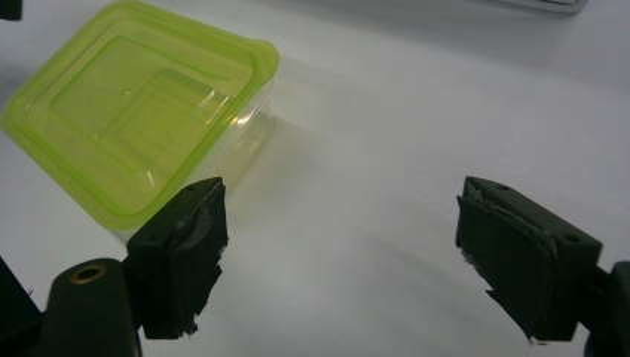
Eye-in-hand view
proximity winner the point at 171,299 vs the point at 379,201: the point at 171,299
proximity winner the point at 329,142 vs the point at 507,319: the point at 507,319
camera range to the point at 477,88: 7 in
